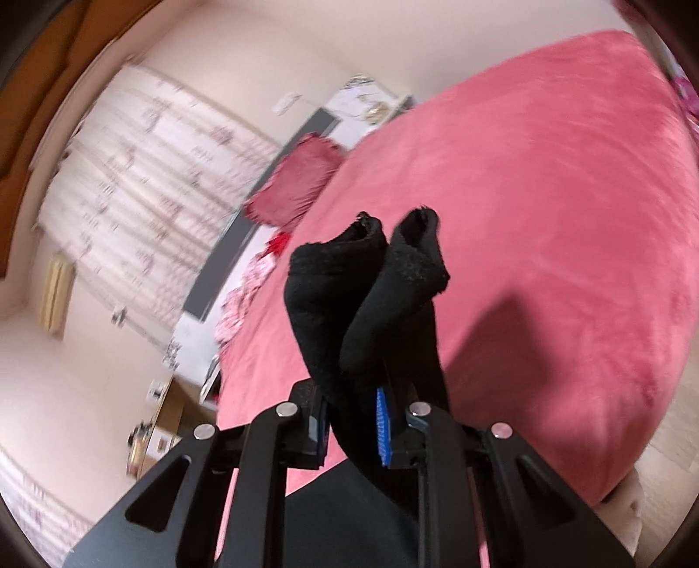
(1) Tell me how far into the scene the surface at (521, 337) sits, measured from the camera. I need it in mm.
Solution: The surface at (521, 337) sits 248 millimeters from the camera.
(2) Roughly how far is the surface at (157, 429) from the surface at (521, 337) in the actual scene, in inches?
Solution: distance from the surface at (157, 429) to the surface at (521, 337) is roughly 82.5 inches
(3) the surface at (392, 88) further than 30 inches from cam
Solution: yes
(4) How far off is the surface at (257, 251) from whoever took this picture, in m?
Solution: The surface at (257, 251) has a depth from the camera of 1.854 meters.
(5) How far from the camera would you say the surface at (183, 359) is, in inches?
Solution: In camera coordinates, the surface at (183, 359) has a depth of 72.8 inches.
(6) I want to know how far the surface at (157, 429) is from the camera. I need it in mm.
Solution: The distance between the lens and the surface at (157, 429) is 1336 millimeters.
